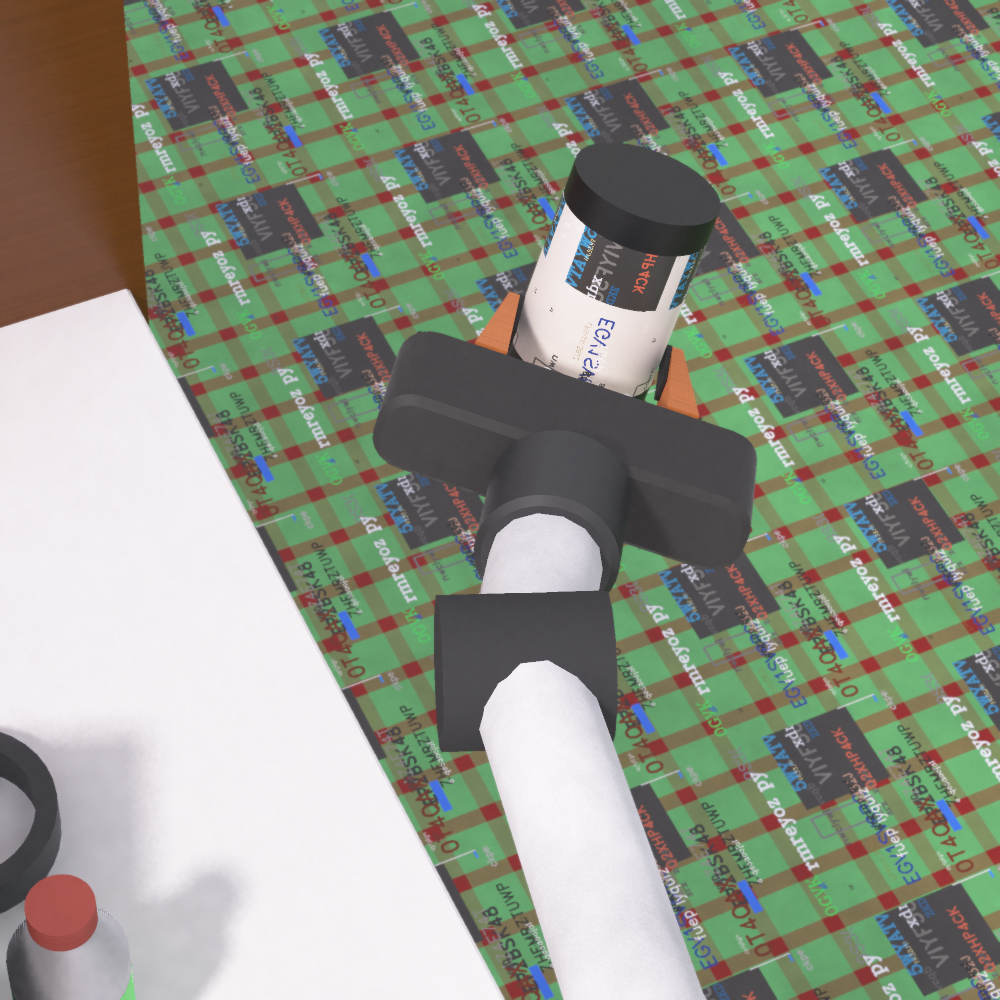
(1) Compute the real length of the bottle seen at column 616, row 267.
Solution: 0.101 m
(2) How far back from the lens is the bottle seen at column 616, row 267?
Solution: 1.149 m
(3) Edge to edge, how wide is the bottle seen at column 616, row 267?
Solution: 0.063 m
